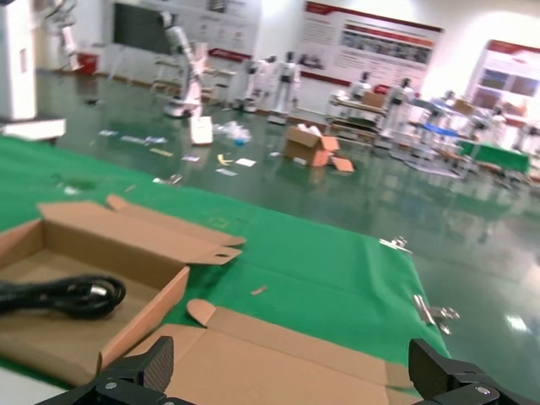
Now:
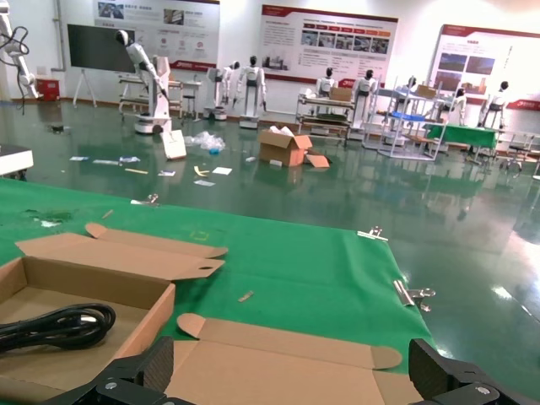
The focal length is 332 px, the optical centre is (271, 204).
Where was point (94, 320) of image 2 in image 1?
[105, 292]
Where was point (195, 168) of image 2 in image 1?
[219, 156]
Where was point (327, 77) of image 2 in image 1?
[362, 81]
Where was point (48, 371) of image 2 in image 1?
[53, 337]
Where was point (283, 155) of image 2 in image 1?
[307, 154]
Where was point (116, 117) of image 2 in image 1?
[148, 97]
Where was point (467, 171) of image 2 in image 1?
[494, 194]
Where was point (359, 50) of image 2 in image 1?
[398, 57]
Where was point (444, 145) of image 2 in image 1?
[474, 164]
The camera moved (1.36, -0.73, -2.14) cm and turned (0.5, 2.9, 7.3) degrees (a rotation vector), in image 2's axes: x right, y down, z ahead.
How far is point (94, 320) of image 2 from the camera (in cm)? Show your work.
Match in image 1: (105, 292)
Lens distortion: small
Corrected for the turn = (105, 292) rotated by (-0.5, -2.9, -7.3) degrees = (96, 320)
Disparity in x = 96 − 94 = 2 px, too small to triangulate
Estimated depth ≈ 40.7 cm
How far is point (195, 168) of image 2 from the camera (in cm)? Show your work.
Match in image 1: (219, 156)
Lens distortion: small
Corrected for the turn = (219, 156) rotated by (-0.5, -2.9, -7.3) degrees = (196, 167)
Disparity in x = 196 − 195 = 1 px, too small to triangulate
Estimated depth ≈ 390.2 cm
